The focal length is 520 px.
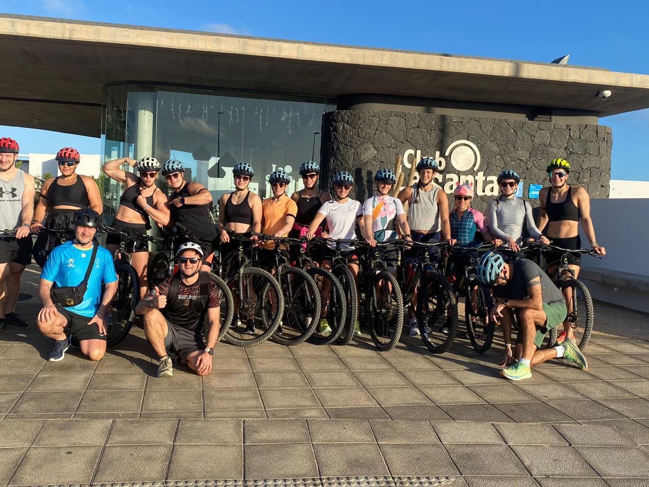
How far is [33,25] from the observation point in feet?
22.7

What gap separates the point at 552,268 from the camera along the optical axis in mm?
5777

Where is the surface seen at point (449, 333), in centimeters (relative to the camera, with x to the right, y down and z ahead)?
(117, 84, 503)

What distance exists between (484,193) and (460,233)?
413 centimetres

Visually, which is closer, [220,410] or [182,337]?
[220,410]

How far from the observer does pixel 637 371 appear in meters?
4.94

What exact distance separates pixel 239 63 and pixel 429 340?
5359 millimetres

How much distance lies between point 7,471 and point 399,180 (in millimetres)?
8013

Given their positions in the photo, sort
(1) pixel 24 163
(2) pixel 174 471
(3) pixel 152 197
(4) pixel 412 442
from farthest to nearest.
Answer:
(1) pixel 24 163 → (3) pixel 152 197 → (4) pixel 412 442 → (2) pixel 174 471

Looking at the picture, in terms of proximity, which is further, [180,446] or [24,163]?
[24,163]

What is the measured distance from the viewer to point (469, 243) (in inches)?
239

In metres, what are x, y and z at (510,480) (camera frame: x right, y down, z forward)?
(0.95, 1.22, 2.79)

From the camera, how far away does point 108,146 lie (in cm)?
1028

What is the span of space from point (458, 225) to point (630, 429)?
315cm

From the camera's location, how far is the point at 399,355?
5.13 metres

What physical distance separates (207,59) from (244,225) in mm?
3840

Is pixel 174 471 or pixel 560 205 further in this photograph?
pixel 560 205

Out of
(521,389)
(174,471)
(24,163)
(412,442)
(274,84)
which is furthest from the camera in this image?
(24,163)

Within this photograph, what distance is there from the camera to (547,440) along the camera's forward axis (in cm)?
329

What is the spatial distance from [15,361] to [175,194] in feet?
7.00

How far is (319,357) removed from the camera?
194 inches

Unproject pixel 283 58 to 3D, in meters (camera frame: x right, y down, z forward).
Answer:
(-0.63, -2.79, 7.79)

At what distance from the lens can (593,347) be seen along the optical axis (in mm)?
5734
